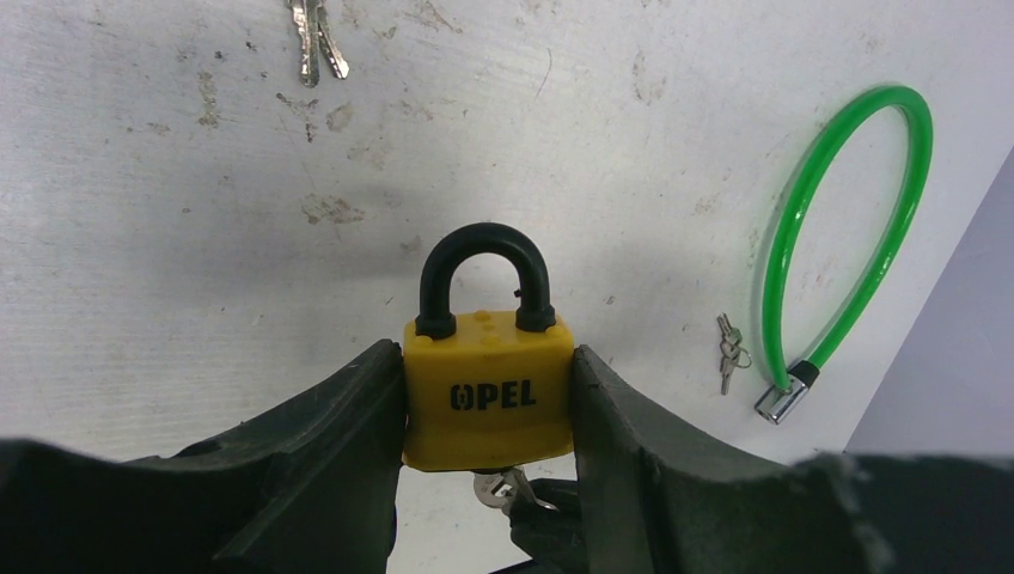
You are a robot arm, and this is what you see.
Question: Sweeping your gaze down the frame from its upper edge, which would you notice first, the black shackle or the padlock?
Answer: the black shackle

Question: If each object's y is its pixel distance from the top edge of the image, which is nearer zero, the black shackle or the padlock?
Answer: the black shackle

